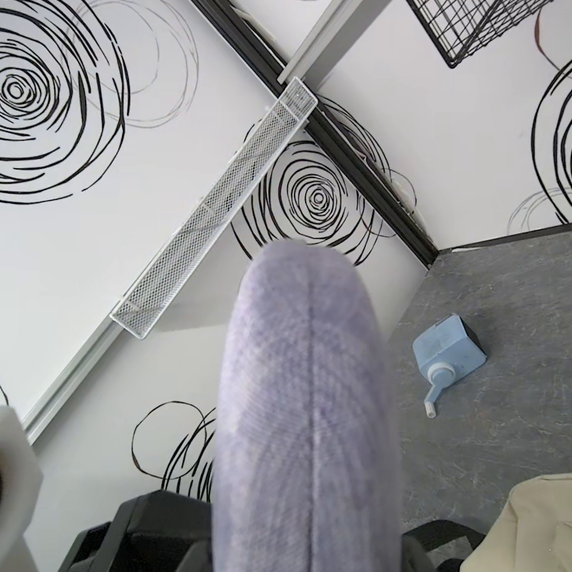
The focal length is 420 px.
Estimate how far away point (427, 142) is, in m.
0.697
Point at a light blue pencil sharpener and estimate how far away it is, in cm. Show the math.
Position in the image: (450, 355)
Edges: (415, 340), (458, 379)
Span in pixels = √((458 − 415)² + (379 − 340)²) = 58 px
True span ≈ 7.6 cm
Distance = focal length × true span ÷ span in pixels = 420 × 7.6 ÷ 58 = 55.0 cm
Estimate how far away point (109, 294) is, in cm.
63.5
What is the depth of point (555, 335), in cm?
49.9
